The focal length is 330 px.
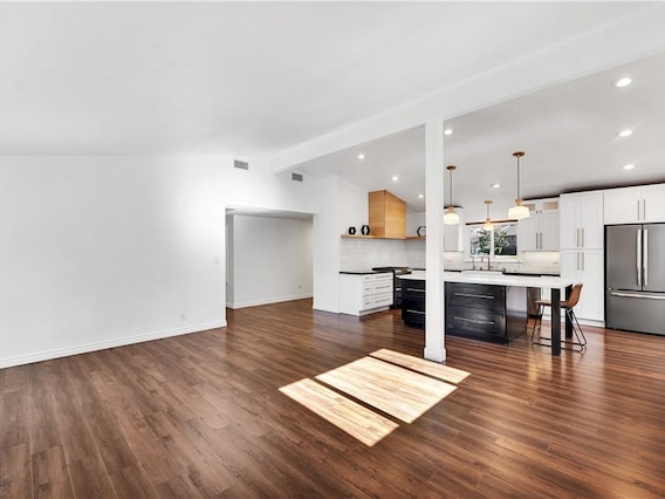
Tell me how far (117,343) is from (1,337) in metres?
1.20

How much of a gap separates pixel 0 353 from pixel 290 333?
3554 millimetres

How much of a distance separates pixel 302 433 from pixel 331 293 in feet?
15.5

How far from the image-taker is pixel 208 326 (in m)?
5.52

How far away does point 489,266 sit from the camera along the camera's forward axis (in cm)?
763

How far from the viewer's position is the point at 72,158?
4217 millimetres

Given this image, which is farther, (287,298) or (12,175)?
(287,298)

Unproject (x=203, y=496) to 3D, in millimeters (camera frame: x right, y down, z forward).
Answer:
(-702, 1333, 1766)

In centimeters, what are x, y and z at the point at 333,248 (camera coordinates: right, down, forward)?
(0, -1, 712)

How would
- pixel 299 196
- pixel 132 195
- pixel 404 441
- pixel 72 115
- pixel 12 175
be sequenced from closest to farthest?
1. pixel 404 441
2. pixel 72 115
3. pixel 12 175
4. pixel 132 195
5. pixel 299 196

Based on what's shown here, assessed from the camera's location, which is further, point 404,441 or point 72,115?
point 72,115

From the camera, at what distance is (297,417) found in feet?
8.57

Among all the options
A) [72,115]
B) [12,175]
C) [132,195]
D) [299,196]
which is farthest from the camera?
[299,196]

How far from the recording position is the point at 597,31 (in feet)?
8.92

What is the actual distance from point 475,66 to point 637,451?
3.25 m

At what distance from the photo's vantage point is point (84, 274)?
4.30m

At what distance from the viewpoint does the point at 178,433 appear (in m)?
2.37

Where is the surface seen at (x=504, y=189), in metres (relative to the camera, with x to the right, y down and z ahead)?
(3.48, -1.22, 6.83)

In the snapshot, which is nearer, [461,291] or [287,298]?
[461,291]

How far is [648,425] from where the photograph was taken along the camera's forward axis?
99.3 inches

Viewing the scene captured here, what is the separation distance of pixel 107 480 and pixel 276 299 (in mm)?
6563

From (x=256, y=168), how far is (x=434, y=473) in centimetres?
542

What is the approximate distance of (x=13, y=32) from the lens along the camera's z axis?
166 cm
